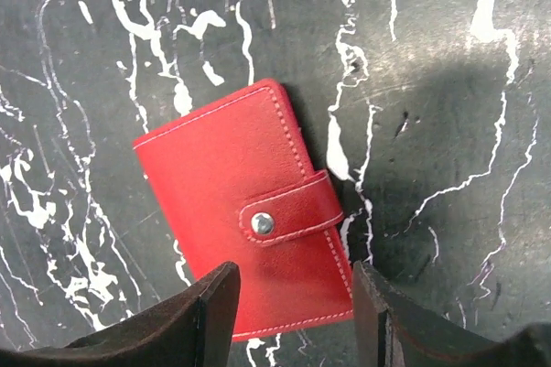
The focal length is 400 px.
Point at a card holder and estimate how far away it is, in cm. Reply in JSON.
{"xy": [246, 202], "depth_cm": 16.4}
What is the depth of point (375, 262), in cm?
17.7
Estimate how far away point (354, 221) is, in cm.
17.4
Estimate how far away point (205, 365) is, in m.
0.099
